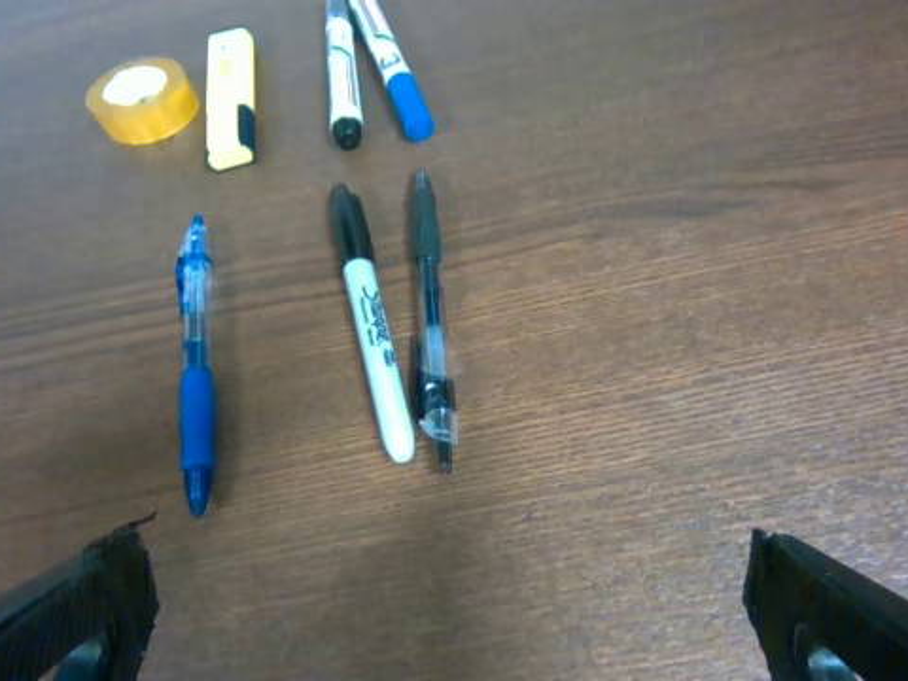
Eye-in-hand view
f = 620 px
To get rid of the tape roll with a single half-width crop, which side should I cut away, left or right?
Left
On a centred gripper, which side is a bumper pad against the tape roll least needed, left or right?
Right
